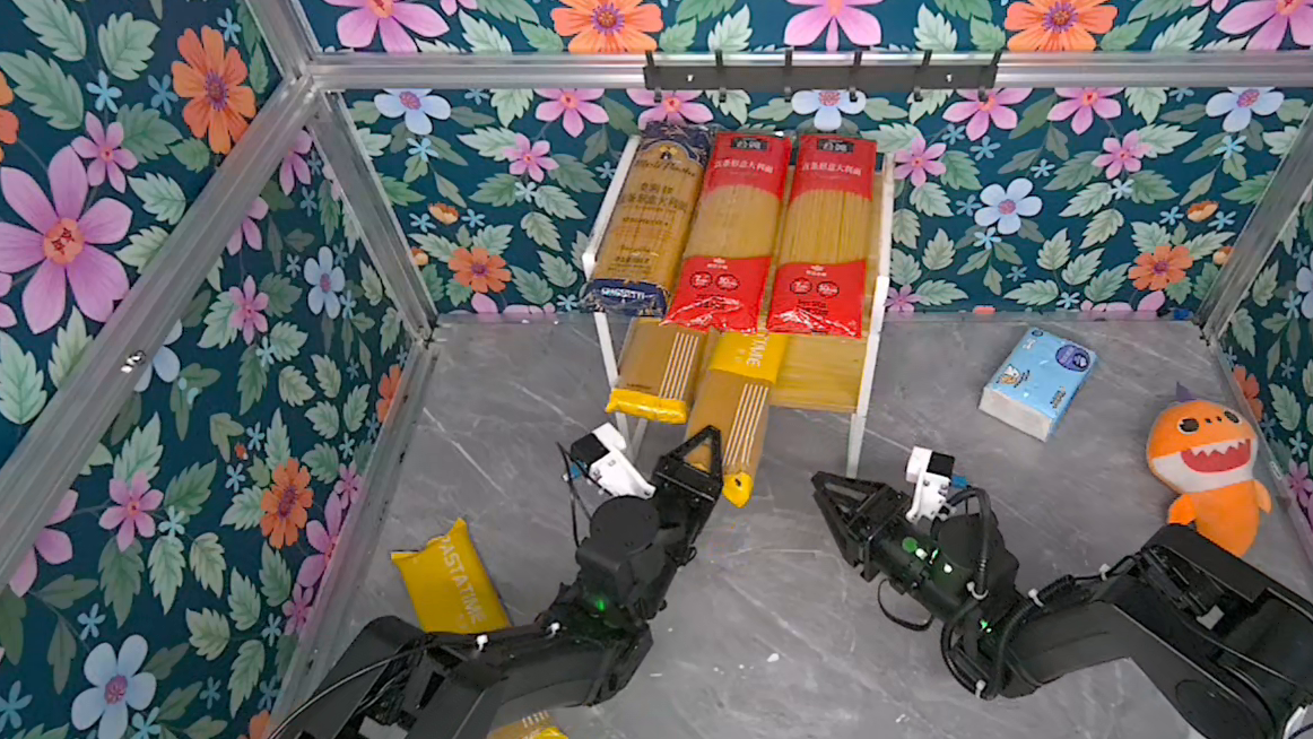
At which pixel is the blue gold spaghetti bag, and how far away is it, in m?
(649, 227), 0.818 m
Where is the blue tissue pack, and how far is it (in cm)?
(1036, 387), 107.7 cm
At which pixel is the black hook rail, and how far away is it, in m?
(721, 79), 0.934 m
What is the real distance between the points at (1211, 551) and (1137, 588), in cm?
6.2
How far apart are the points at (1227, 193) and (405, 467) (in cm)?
114.7
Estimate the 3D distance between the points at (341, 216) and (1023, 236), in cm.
91.1
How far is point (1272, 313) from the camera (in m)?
1.133
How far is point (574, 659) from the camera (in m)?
0.625
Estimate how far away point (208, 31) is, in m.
0.822
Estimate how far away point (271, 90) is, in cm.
91.9
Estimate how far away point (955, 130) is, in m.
1.035
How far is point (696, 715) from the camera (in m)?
0.875
